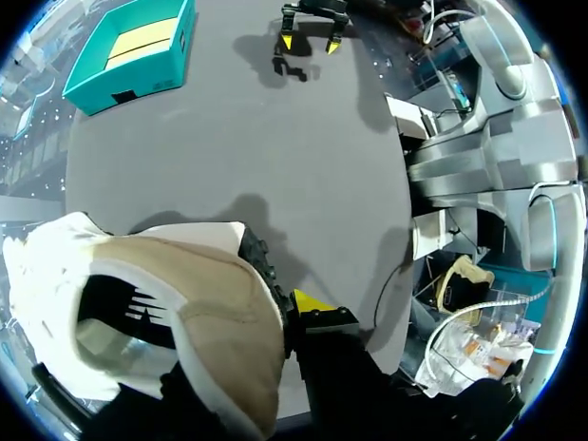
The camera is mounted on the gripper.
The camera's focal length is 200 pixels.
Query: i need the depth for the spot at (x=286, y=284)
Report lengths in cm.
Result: 43.3 centimetres
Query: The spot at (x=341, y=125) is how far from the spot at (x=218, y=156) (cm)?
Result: 31.6 centimetres
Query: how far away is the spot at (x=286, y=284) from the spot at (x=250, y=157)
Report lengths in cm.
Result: 28.9 centimetres
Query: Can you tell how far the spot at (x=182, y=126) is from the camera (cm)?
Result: 35.9 centimetres
